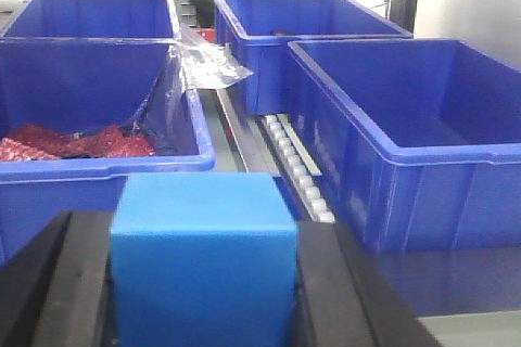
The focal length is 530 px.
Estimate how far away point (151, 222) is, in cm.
9.1
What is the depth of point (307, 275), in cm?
9.2
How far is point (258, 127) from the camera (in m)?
1.040
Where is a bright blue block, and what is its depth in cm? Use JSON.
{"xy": [203, 299], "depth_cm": 9.6}
